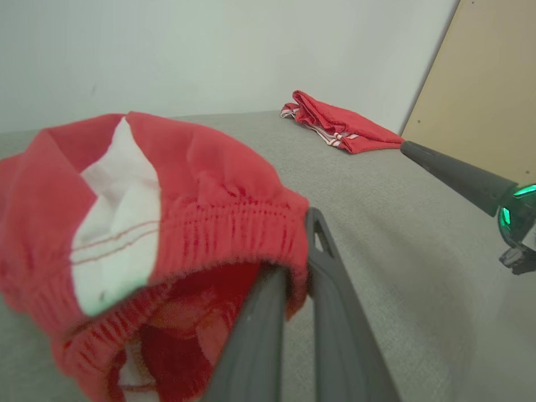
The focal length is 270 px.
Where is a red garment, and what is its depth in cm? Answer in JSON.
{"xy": [347, 130], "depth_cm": 46.3}
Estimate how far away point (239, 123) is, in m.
0.44
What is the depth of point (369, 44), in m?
0.88
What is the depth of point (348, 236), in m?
0.28
